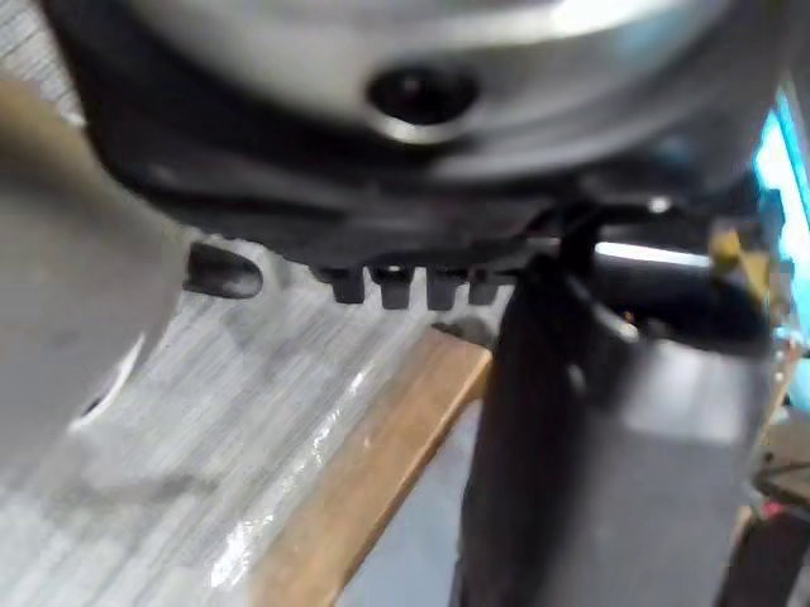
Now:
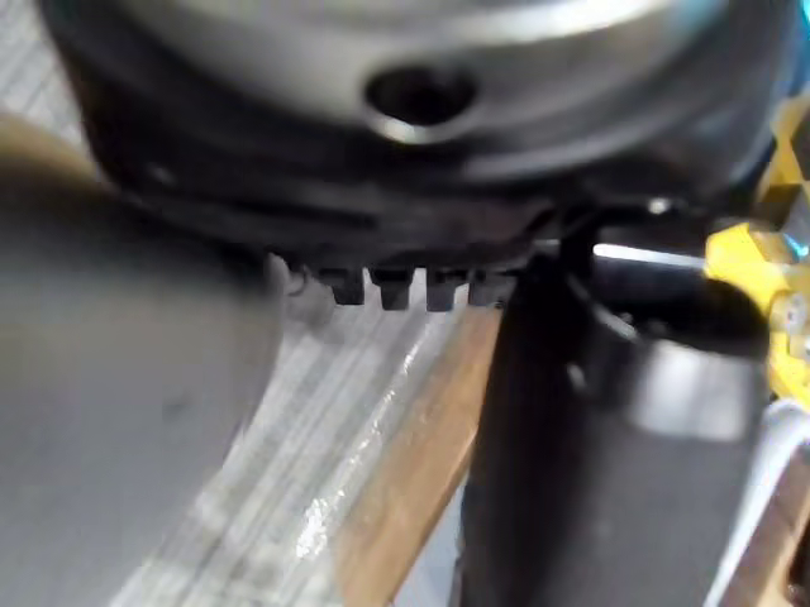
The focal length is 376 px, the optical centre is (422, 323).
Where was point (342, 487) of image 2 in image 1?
[271, 511]
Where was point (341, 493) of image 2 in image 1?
[269, 518]
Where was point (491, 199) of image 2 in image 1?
on the gripper
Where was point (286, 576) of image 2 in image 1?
[194, 603]
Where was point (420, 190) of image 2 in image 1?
on the gripper
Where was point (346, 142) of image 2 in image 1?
on the gripper
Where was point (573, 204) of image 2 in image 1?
on the gripper
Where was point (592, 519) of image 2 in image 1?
on the gripper
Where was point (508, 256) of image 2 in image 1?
on the gripper
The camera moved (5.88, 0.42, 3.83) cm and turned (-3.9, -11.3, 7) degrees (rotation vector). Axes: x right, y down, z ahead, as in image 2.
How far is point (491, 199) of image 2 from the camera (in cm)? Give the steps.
Same point in image 1: it moves with the camera, so can't triangulate
Depth ≈ 4.9 cm
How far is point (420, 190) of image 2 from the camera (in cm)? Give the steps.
Same point in image 1: it moves with the camera, so can't triangulate
Depth ≈ 4.8 cm
